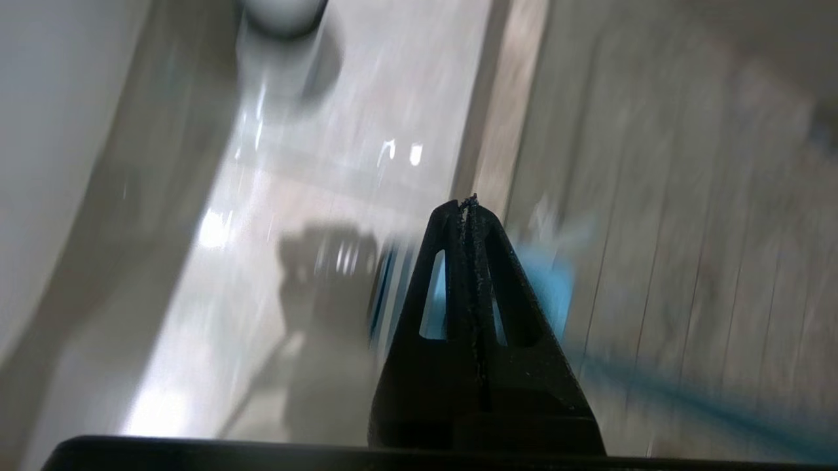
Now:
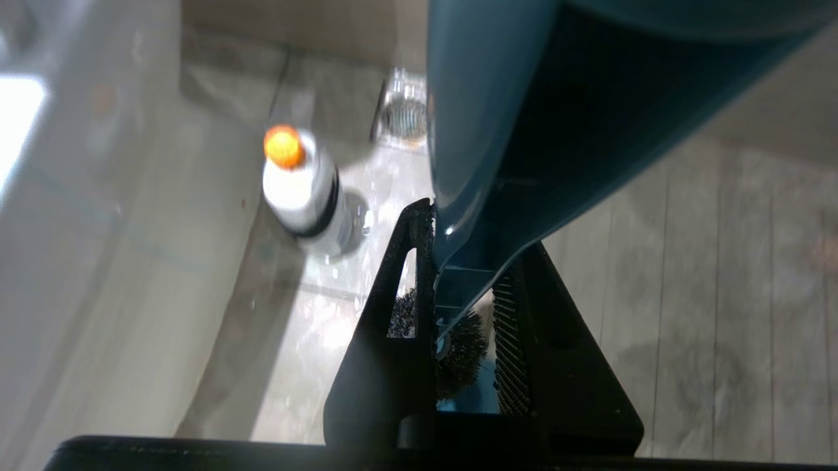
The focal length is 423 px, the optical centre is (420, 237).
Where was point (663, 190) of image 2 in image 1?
[681, 93]
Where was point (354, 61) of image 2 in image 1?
out of view
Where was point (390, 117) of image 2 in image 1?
out of view
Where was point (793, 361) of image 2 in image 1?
[749, 285]
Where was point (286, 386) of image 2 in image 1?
[204, 289]
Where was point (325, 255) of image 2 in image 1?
[277, 99]
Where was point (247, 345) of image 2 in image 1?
[138, 225]
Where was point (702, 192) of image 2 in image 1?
[712, 103]
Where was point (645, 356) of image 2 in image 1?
[641, 273]
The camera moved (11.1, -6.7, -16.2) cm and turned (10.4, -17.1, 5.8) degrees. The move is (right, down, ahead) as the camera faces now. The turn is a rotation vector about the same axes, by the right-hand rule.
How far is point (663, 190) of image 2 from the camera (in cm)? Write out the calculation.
In image 1: (681, 93)
Lens distortion: small
Without the rotation = (681, 93) rotated by (-10.4, 17.1, -5.8) degrees = (860, 111)
Shift in x = 860 - 663 = 197 px
Pixels from centre = 860 - 420 = 440 px
Depth = (focal length * move right - pixels from centre * move ahead) / shift = (423 * 11.1 - 440 * (-16.2)) / 197 = (4695.3 - (-7128)) / 197 = 11823.3 / 197 = 60.0 cm
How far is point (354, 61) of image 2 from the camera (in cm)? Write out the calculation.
In image 1: out of view, so can't triangulate
Estimated depth: about 66.1 cm
